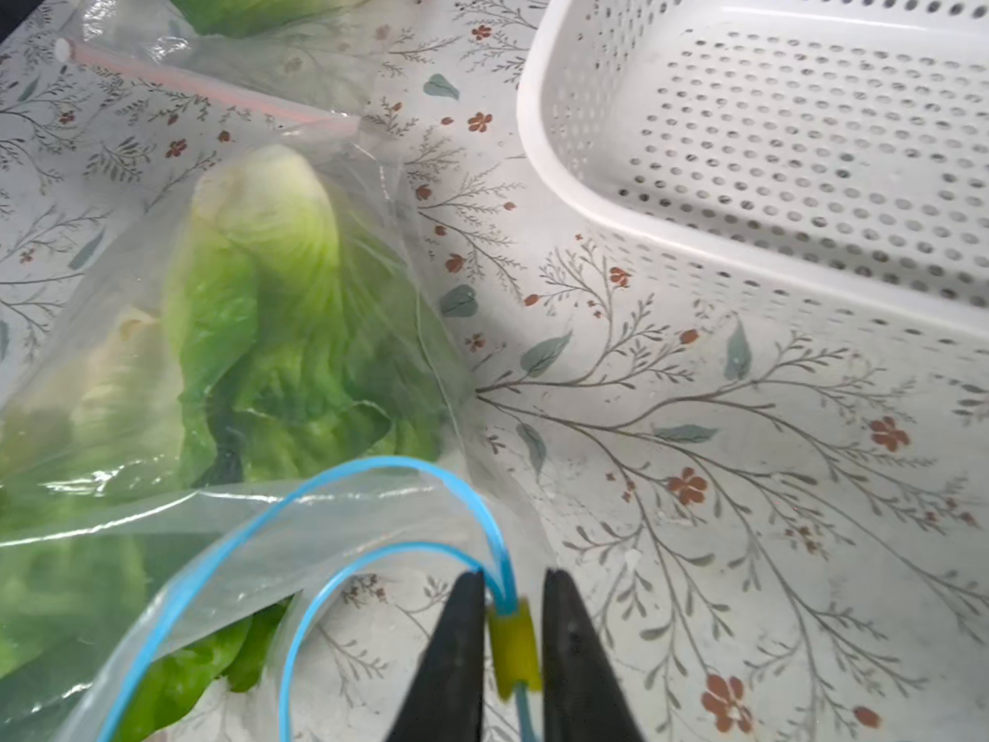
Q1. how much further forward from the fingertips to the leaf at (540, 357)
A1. The leaf at (540, 357): 172 mm.

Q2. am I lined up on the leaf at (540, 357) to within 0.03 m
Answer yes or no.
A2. no

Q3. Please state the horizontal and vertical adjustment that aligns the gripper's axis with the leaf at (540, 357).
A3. The gripper should go 9 mm to the right and 59 mm down.

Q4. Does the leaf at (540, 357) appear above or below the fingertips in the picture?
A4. In the picture, the leaf at (540, 357) is above the fingertips.

